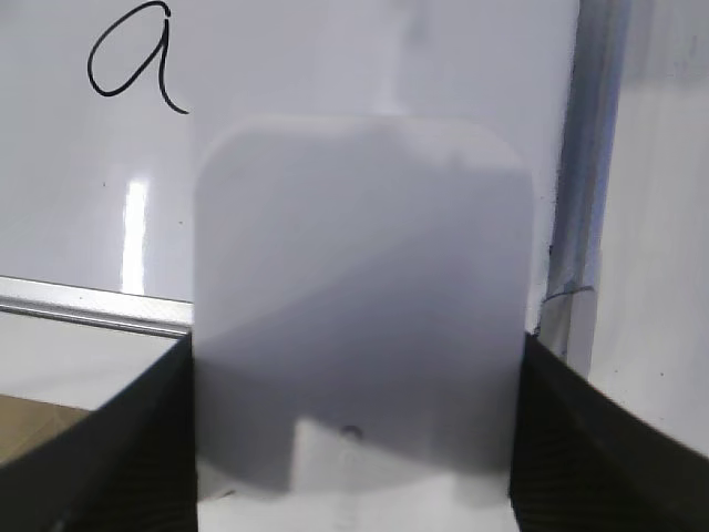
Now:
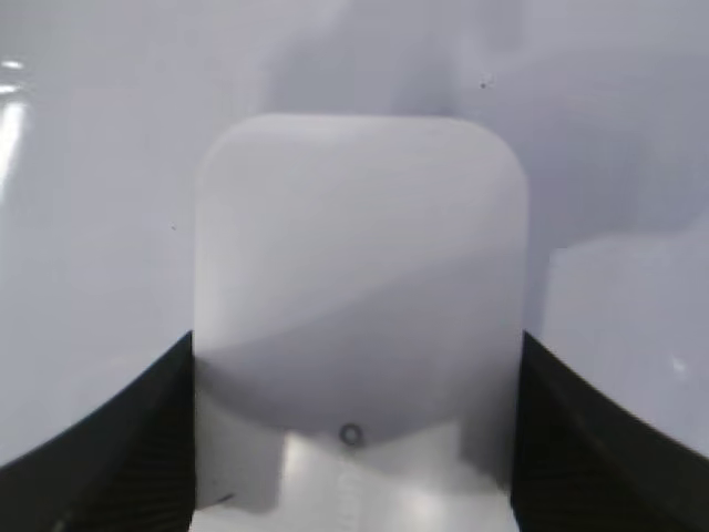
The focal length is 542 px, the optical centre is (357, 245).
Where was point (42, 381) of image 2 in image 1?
[73, 68]
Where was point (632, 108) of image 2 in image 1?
out of view
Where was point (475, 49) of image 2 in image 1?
out of view
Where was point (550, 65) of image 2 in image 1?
out of view
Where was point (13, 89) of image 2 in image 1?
out of view
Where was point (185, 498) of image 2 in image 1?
on the gripper
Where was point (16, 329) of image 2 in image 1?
[50, 39]
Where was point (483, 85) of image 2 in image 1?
out of view
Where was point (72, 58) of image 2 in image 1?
out of view
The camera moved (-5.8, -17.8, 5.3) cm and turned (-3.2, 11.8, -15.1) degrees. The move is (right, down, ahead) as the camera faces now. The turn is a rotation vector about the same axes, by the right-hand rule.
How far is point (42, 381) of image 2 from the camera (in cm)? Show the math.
In image 1: (73, 68)
Lens distortion: small
Corrected for the turn = (73, 68) rotated by (3.2, -11.8, 15.1) degrees = (-24, -89)
Shift in y = -89 - 381 = -470 px
Pixels from centre = -89 - 245 = -334 px
Depth = (focal length · move down - pixels from centre · move ahead) / shift = (542 · (-17.8) - (-334) · 5.3) / (-470) = (-9647.6 - (-1770.2)) / (-470) = -7877.4 / (-470) = 16.8 cm
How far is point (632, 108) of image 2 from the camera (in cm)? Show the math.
In image 1: out of view, so can't triangulate
Depth by eye ≈ 15.9 cm
